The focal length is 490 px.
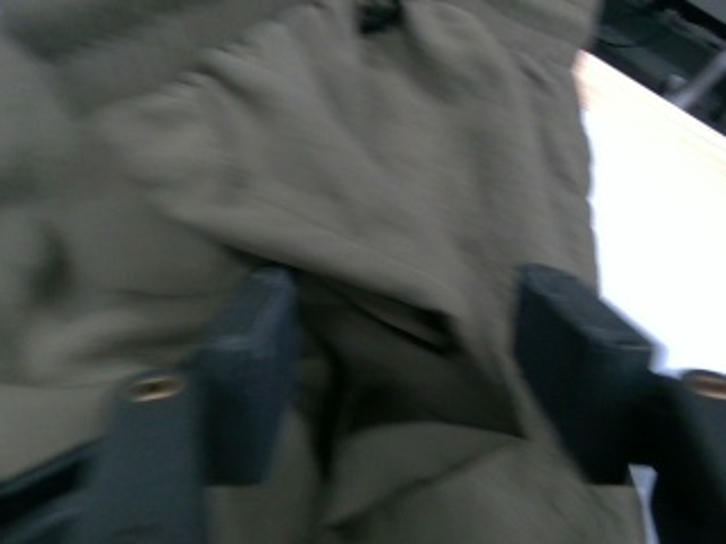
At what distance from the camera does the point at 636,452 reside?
0.074 m

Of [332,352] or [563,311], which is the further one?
[332,352]

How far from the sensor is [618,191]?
24.4cm

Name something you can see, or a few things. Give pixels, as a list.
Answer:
- shorts (384, 329)

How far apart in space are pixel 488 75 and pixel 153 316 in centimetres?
15.5

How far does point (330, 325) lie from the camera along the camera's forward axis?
0.502 ft

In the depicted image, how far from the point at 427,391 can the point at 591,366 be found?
0.083 meters

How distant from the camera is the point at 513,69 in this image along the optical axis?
198 mm

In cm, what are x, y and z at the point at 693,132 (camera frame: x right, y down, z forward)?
(20.6, -8.7, 30.6)

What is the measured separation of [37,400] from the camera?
0.110m

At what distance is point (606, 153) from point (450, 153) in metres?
0.116

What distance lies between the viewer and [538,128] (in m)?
0.209

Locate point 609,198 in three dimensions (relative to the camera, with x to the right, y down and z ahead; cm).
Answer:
(12.0, -3.6, 24.0)

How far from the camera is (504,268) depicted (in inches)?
6.74

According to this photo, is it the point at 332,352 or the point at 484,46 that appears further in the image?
the point at 484,46

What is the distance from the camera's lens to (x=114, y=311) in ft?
0.434

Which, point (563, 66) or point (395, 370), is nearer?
point (395, 370)

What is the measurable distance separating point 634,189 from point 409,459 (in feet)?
0.636
